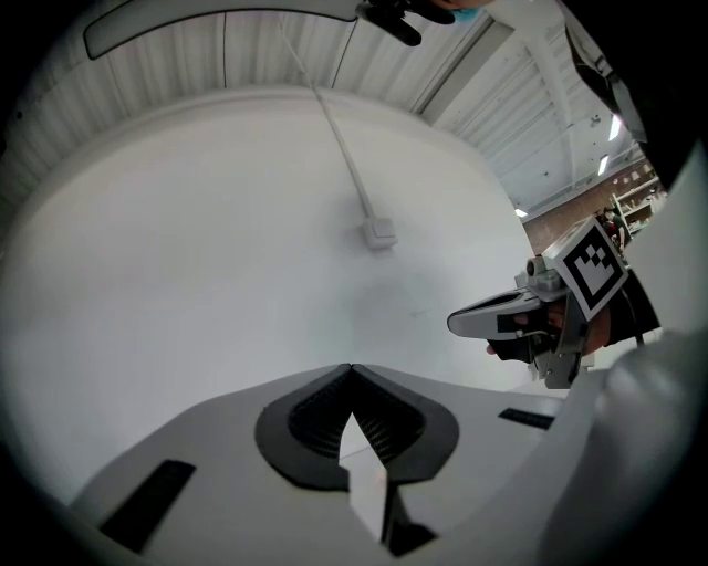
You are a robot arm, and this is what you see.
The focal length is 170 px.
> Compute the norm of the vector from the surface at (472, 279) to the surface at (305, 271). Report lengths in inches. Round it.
about 27 in
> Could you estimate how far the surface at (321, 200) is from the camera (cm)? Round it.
about 47 cm
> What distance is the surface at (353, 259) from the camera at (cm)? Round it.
about 46 cm
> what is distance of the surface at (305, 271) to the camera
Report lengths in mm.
about 406 mm
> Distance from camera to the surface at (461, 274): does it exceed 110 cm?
no
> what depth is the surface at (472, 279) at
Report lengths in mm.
about 637 mm
